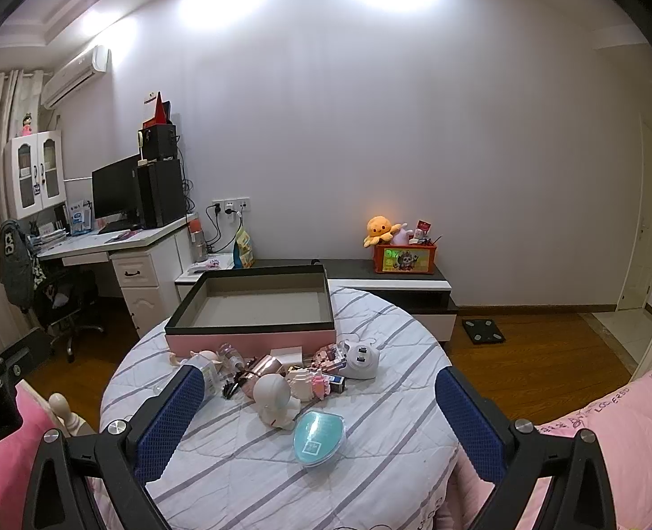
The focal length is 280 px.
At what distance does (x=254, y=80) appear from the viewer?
1.31 m

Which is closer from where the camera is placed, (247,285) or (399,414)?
(399,414)

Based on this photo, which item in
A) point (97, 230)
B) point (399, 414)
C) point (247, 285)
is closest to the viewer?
point (399, 414)

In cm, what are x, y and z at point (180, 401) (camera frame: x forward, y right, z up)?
(8.0, -5.2, -4.8)

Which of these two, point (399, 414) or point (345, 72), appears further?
point (345, 72)

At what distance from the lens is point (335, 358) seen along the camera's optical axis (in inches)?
14.84

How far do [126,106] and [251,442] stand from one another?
7.142 ft

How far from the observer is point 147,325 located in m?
1.31

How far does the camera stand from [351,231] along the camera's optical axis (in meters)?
1.62

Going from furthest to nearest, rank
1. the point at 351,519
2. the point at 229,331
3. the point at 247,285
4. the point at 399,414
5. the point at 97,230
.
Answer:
the point at 97,230 → the point at 247,285 → the point at 229,331 → the point at 399,414 → the point at 351,519

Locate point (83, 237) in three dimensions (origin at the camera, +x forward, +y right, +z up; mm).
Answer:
(1441, -1766, 253)

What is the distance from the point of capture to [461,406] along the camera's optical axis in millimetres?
81

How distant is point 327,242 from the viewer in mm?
1649

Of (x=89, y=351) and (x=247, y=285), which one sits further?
(x=89, y=351)

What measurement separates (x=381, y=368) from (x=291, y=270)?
0.31 meters

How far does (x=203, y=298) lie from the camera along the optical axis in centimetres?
56.9

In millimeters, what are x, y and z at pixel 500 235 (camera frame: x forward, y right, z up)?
(1552, 1141, 217)

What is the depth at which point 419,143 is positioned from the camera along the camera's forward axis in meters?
1.41

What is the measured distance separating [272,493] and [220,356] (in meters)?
0.21

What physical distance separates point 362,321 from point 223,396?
0.914 feet

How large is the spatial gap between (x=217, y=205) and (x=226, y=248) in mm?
278

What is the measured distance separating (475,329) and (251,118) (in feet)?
6.17

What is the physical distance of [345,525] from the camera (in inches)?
6.69
